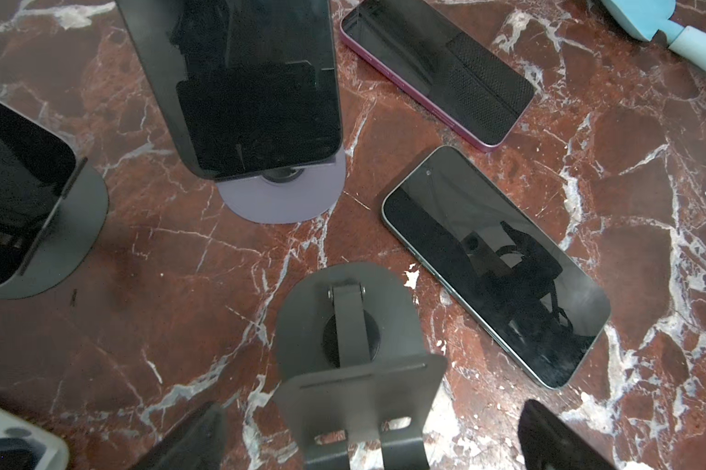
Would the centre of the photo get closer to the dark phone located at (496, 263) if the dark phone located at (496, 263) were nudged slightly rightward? No
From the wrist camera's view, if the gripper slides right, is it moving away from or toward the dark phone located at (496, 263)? Toward
